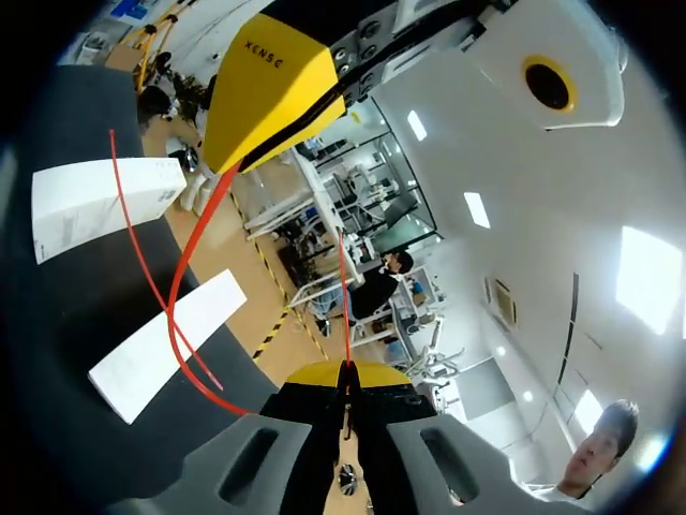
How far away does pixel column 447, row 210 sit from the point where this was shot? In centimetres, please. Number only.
470.5
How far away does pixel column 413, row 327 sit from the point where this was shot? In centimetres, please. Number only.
283.3
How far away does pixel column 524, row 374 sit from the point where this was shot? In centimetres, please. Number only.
277.0
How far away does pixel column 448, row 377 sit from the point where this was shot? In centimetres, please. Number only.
262.8
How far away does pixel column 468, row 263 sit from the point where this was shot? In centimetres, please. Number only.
447.9
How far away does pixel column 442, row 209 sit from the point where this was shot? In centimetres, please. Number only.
497.1
